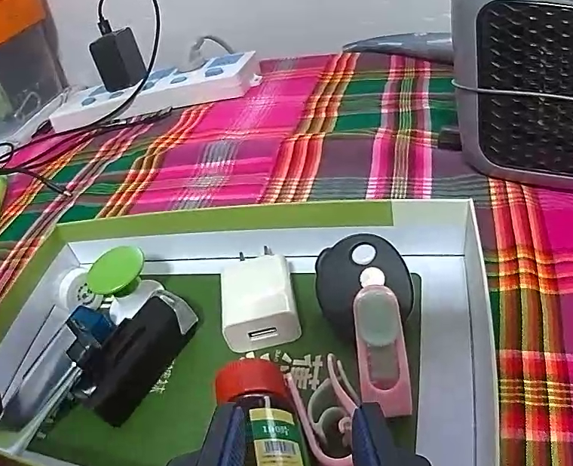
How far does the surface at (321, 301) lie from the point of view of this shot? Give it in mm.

198 mm

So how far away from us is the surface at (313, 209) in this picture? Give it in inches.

8.7 in

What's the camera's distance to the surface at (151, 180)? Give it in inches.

13.7 in

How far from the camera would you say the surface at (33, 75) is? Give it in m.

0.635 m

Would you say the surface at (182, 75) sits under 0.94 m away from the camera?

yes

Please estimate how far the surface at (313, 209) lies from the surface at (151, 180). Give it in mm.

175 mm

